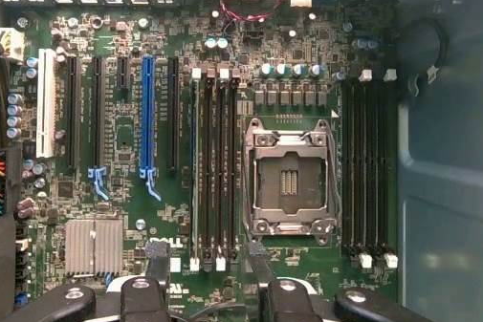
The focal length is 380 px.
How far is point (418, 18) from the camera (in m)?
0.282
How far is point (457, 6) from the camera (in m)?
0.246
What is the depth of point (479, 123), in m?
0.232
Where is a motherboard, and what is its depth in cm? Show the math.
Location: (192, 128)
Edges: (24, 159), (395, 153)
Size in pixels = √((395 − 24)² + (159 − 153)²) = 371 px
True size ≈ 30.7 cm
Distance = focal length × true size / size in pixels = 380 × 30.7 / 371 = 31.4 cm
